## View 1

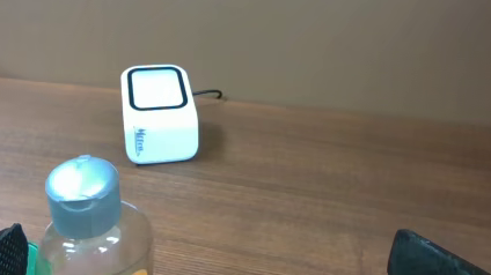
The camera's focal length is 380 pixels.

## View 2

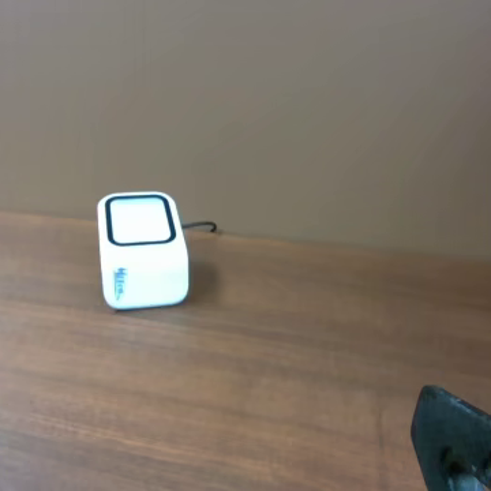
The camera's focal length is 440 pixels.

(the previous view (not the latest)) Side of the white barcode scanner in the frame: left.
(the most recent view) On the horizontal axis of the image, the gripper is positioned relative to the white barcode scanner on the right.
